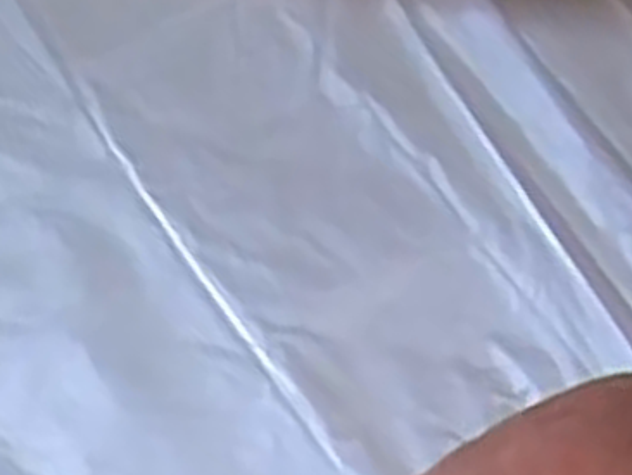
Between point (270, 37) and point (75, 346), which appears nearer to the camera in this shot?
point (75, 346)

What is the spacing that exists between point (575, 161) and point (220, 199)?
119 millimetres

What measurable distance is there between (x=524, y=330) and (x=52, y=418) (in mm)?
143

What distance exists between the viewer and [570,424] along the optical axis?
32.8 centimetres

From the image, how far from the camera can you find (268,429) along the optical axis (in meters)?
0.388

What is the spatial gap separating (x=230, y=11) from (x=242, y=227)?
93mm

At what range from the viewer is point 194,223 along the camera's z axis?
42.6 cm

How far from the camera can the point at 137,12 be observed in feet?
1.553

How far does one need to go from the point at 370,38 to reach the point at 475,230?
86 millimetres

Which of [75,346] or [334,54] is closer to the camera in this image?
[75,346]

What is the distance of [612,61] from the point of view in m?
0.460

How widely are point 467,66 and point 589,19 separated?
1.99 inches

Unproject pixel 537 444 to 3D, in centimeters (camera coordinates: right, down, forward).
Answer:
(5.5, 5.1, 32.5)

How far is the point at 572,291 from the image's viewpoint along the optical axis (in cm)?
40.9

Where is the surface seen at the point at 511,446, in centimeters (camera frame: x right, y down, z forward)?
(4.9, 5.2, 33.3)

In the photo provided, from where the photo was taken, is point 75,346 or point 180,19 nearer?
point 75,346

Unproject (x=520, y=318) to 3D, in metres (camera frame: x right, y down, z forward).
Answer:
(0.064, 0.025, 0.408)

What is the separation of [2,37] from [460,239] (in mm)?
178

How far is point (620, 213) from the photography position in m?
0.425

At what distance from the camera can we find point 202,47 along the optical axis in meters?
0.466

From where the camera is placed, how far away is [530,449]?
32.5cm
